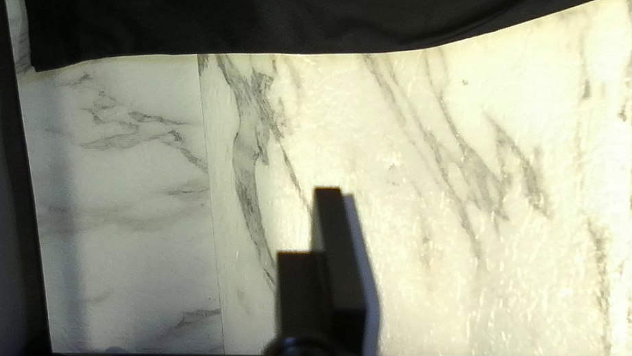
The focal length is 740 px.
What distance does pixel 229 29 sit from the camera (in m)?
0.559

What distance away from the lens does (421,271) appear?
570 millimetres

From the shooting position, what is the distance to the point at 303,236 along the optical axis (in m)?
0.579

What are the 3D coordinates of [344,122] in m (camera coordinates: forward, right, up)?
(0.561, 0.020, 0.041)

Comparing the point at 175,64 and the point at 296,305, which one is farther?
the point at 175,64

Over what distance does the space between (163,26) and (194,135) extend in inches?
3.39

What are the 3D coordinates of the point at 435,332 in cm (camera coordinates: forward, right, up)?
(57.6, 9.1, -12.0)

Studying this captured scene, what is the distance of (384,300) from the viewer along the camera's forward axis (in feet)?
1.897

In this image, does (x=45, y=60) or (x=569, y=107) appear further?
(x=45, y=60)

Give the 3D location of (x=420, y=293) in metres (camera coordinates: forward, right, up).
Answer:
(0.573, 0.079, -0.089)

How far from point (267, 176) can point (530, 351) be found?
0.239 m

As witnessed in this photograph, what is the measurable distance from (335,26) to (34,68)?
0.245m

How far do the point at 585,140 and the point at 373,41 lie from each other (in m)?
0.164

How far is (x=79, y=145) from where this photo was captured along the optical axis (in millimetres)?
593

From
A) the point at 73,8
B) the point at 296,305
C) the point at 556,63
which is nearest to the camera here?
the point at 296,305

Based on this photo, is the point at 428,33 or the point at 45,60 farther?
the point at 45,60

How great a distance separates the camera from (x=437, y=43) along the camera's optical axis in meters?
0.543

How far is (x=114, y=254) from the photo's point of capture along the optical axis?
1.981 ft

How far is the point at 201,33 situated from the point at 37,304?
276 millimetres

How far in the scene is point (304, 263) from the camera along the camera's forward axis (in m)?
0.129

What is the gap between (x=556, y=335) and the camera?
1.850ft

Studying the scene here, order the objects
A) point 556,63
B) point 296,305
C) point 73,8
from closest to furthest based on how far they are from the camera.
point 296,305
point 556,63
point 73,8

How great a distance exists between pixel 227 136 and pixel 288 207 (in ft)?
0.239
